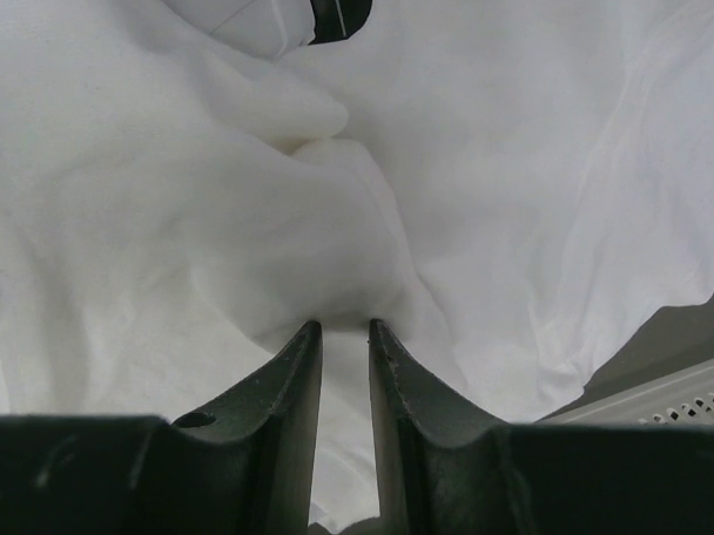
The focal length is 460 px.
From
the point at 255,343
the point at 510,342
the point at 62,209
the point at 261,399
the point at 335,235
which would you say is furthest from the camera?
the point at 510,342

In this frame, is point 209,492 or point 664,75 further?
point 664,75

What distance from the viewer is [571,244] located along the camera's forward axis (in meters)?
0.194

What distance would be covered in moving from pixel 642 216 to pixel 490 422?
170mm

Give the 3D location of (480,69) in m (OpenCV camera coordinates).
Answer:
(0.036, -0.058, 0.134)

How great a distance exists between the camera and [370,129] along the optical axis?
0.132 m

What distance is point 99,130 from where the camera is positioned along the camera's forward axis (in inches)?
3.77

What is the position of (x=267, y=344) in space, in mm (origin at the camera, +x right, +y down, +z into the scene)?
(-31, 26, 157)

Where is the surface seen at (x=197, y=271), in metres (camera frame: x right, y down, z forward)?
(-0.048, 0.001, 0.138)

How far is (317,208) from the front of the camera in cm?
12.8

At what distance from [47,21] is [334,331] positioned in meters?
0.113

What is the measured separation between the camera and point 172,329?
0.149 metres

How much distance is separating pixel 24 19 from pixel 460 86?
10.5cm

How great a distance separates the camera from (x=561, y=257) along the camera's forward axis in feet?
0.646

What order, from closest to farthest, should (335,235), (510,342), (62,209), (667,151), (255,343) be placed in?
(62,209) → (335,235) → (255,343) → (667,151) → (510,342)

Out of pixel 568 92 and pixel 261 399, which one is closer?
pixel 261 399

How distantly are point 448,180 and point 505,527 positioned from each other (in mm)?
130

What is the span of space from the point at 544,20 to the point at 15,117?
136 millimetres

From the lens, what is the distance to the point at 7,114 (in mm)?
91

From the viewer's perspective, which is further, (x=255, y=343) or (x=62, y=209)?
(x=255, y=343)

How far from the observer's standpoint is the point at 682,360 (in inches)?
12.28

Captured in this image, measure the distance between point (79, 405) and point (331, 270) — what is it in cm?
9.3

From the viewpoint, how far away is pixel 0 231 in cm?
10.8
